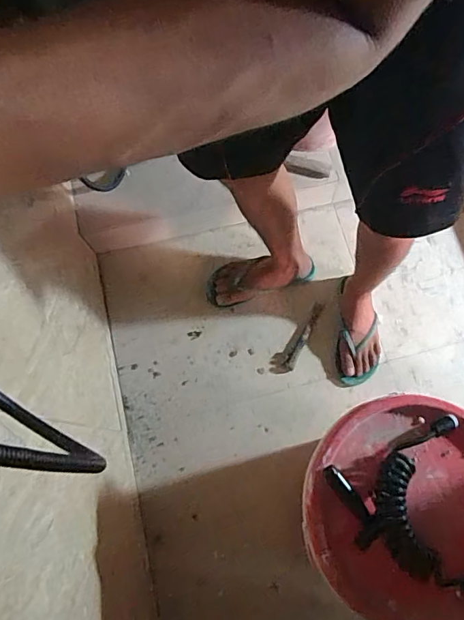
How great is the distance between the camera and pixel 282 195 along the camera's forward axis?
2.631ft

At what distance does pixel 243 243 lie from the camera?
1.149 metres

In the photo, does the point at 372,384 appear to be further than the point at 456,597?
Yes

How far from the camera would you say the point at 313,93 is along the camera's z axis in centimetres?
22.3

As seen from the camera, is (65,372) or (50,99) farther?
(65,372)

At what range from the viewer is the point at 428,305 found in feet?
3.566

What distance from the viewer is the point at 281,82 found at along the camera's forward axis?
20.7 centimetres

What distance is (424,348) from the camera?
106.8 cm

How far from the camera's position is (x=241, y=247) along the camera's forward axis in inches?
45.27

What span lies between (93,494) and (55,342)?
9.51 inches

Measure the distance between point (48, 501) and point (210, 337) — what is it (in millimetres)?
535

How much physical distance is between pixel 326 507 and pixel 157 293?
0.639 meters

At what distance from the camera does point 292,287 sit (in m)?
1.104

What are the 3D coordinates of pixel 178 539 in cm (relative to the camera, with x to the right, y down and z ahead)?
(-10.0, 44.9, 96.1)

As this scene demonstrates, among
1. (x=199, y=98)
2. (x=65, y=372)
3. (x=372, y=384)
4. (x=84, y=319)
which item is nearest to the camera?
(x=199, y=98)

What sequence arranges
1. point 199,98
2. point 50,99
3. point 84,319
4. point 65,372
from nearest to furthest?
1. point 50,99
2. point 199,98
3. point 65,372
4. point 84,319

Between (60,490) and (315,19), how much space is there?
0.631 metres

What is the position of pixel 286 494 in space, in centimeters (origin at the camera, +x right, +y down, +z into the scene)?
(11.9, 38.7, 100.6)

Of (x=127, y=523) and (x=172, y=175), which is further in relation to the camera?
(x=172, y=175)

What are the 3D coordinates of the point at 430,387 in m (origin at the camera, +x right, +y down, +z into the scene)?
(0.453, 0.176, 1.040)

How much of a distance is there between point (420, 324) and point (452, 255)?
197 mm

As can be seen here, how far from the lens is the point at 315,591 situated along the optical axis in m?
0.937

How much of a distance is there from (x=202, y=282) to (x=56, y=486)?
0.579m
